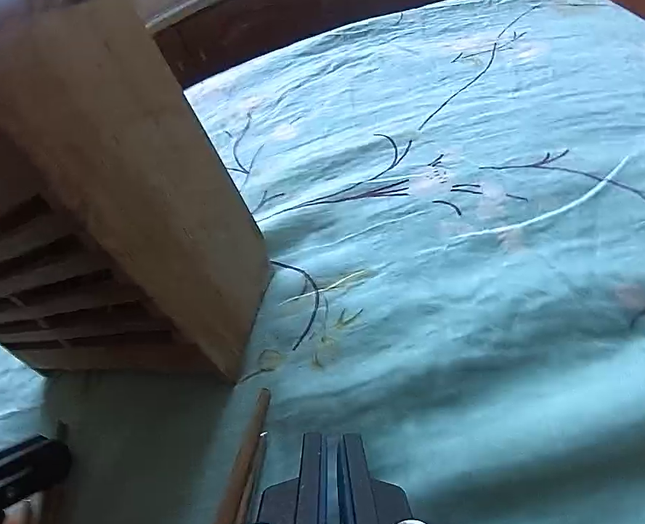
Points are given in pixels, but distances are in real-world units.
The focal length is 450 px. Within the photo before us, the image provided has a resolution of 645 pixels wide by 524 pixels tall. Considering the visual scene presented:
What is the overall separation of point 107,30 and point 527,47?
0.879ft

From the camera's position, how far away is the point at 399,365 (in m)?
0.137

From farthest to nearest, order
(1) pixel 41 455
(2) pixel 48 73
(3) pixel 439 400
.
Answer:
1. (1) pixel 41 455
2. (3) pixel 439 400
3. (2) pixel 48 73

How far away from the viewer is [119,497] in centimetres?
13.9

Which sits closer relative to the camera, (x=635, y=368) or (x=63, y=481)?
(x=635, y=368)

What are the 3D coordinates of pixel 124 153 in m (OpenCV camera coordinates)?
(-0.057, -0.033, 0.118)

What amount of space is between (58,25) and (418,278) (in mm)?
143

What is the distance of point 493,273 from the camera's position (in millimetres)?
147

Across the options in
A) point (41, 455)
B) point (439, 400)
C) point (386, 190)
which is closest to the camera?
point (439, 400)

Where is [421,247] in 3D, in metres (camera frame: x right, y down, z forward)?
(0.038, -0.006, 0.169)

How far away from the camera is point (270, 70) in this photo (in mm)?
384

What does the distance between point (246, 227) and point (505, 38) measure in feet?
0.828

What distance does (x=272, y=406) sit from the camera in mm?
144

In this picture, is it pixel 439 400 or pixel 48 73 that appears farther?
pixel 439 400

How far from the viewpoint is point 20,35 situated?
84 millimetres

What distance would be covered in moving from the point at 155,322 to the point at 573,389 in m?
0.129

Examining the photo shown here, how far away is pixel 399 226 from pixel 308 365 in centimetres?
7.0

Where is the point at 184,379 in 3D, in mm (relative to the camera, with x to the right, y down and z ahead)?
(-55, 46, 168)

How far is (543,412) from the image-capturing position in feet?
0.354

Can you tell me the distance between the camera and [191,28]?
1.023 m

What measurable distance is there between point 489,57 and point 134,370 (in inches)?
11.18

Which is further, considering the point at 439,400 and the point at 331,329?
the point at 331,329

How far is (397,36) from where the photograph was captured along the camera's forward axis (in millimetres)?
345
